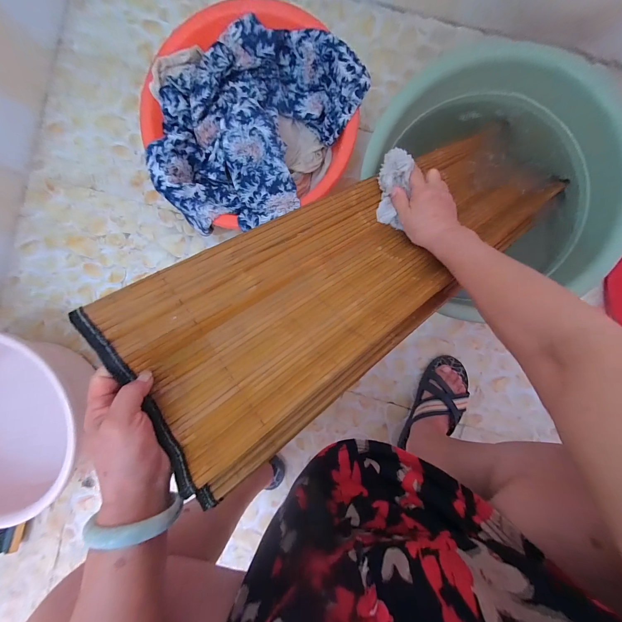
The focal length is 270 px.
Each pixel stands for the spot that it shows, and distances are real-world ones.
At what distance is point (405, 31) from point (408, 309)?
0.618 metres

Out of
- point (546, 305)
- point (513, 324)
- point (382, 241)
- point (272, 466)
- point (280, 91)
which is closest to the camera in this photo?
point (546, 305)

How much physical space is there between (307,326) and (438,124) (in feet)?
1.513

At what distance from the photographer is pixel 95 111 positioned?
25.10 inches

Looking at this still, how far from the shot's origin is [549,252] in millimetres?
500

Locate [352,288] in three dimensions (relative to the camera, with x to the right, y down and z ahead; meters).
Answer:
(0.060, -0.032, 0.386)

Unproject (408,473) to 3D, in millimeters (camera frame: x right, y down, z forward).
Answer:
(139, 231, 383)

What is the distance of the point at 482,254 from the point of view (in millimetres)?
328

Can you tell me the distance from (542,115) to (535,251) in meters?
0.234

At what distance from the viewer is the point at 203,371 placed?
313mm

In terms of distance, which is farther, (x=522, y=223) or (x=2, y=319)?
(x=2, y=319)

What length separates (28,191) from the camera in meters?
0.659

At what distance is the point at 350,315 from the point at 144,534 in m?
0.296

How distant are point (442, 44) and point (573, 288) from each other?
0.567 meters

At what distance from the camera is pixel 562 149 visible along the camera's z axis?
1.568 ft

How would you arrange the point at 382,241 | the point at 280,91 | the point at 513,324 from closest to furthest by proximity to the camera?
1. the point at 513,324
2. the point at 382,241
3. the point at 280,91

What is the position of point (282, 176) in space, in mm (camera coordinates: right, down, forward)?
(-56, -261, 521)

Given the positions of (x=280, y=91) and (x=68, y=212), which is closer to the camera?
(x=280, y=91)

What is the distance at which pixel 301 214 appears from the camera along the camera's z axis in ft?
1.212

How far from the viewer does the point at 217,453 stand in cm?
26.7

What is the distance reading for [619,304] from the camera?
556 mm

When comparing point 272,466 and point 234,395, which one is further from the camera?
point 272,466

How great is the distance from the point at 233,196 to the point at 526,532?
62.4cm
